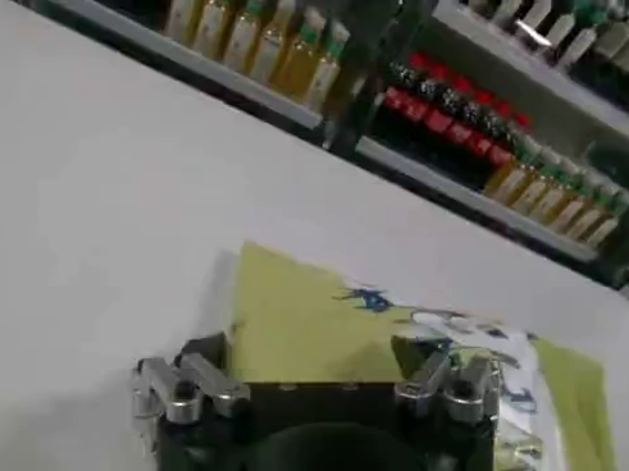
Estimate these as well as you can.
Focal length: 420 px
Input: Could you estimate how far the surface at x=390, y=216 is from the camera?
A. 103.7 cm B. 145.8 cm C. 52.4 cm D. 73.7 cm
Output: C
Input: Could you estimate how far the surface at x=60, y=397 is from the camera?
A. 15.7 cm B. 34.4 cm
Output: A
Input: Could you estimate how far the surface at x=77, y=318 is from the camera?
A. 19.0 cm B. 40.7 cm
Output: A
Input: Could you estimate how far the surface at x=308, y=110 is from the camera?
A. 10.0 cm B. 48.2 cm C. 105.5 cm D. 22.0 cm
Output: C
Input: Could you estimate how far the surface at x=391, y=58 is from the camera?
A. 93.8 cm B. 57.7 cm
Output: A
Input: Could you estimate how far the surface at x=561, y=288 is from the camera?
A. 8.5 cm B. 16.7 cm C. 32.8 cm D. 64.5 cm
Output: D
